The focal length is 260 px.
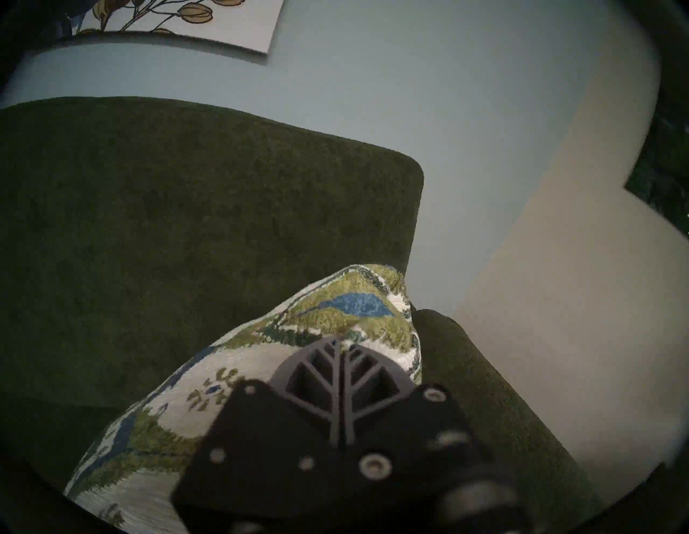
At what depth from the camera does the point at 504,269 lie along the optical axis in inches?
48.82

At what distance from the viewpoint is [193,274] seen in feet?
1.007

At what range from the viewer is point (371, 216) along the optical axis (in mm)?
404

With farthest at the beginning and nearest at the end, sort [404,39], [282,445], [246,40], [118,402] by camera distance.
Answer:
[404,39]
[246,40]
[118,402]
[282,445]

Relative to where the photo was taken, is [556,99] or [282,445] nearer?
[282,445]

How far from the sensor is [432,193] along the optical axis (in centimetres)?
91.2

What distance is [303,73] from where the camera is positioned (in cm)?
55.8

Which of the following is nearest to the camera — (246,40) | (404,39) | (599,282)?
(246,40)

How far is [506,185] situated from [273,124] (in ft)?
3.363

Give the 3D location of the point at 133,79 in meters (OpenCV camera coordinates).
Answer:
(-0.447, -0.400, 0.432)

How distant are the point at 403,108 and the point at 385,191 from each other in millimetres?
437

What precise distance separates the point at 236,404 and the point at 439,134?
0.899 meters

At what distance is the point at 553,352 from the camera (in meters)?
1.006

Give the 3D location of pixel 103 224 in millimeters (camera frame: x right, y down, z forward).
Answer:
(-271, -49, 252)

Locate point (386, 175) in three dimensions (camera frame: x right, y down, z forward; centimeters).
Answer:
(6.8, -14.8, 41.1)

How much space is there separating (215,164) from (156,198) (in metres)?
0.079

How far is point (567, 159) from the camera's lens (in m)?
0.950

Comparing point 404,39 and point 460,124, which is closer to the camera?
point 404,39

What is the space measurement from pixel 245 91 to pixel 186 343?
0.545 metres

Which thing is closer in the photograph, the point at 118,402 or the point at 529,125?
the point at 118,402

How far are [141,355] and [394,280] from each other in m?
0.342

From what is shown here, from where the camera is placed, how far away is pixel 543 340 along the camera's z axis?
105.1 cm

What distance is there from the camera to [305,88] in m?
0.579
